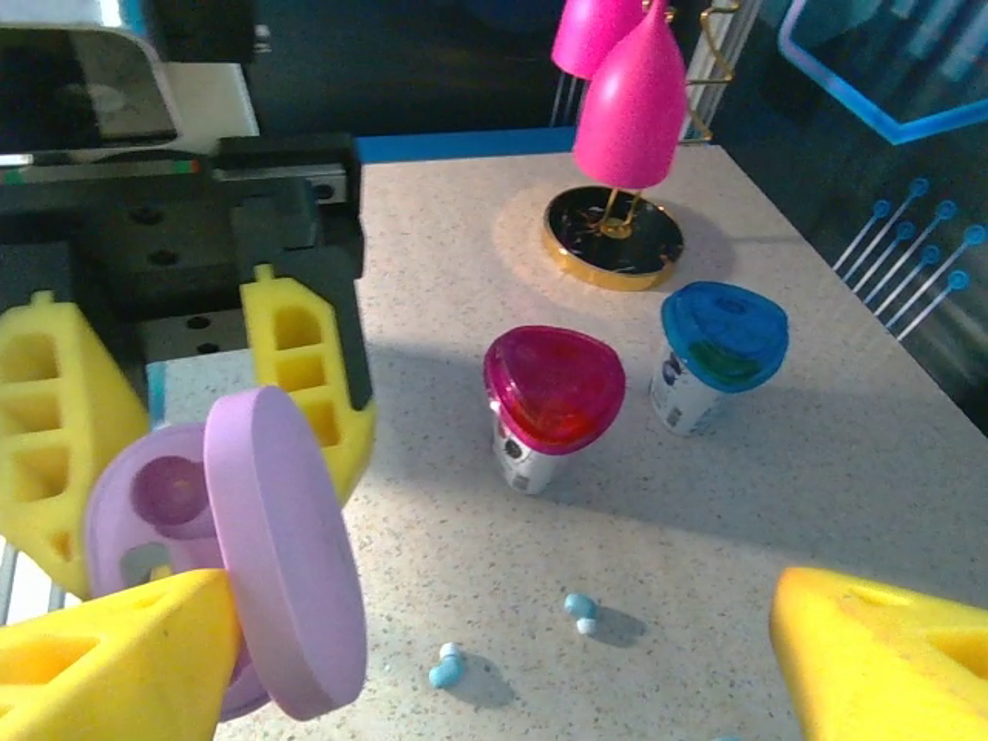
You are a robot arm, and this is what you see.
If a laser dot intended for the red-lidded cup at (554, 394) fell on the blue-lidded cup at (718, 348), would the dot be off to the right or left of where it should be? right
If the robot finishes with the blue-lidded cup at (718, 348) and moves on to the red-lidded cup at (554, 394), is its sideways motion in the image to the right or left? left
